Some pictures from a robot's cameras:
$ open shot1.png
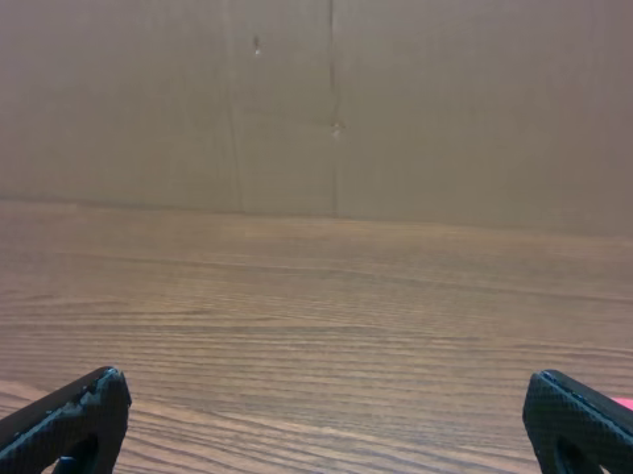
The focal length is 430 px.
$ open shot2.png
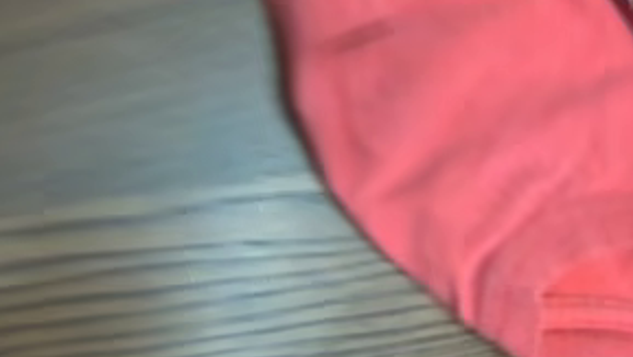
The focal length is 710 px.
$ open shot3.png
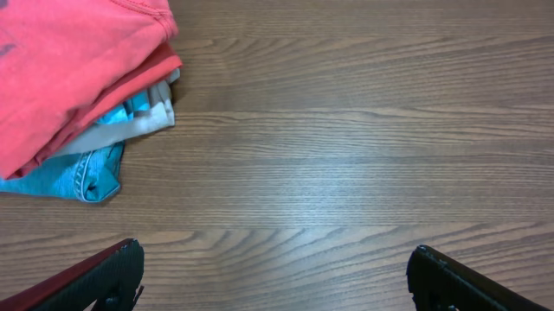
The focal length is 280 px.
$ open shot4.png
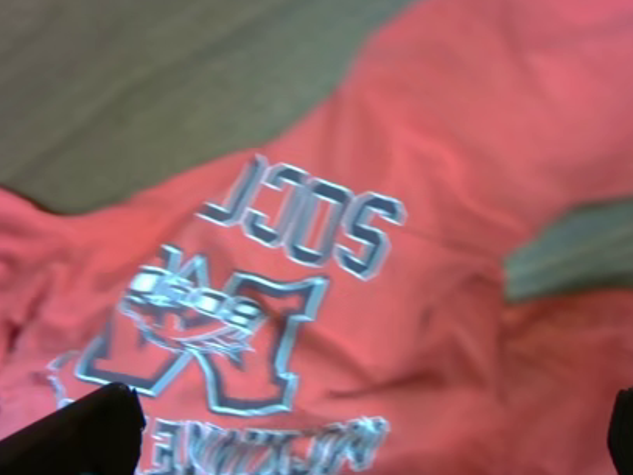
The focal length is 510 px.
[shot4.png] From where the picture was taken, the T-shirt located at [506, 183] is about 27.0 centimetres away.
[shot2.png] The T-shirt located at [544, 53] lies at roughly 26.4 centimetres from the camera.
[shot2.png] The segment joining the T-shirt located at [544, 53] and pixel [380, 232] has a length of 9.6 centimetres.
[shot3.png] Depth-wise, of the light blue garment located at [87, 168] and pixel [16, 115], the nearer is pixel [16, 115].
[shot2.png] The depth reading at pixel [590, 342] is 24.8 centimetres.
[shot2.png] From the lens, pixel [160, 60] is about 23.0 centimetres away.
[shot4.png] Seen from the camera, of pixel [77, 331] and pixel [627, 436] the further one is pixel [77, 331].
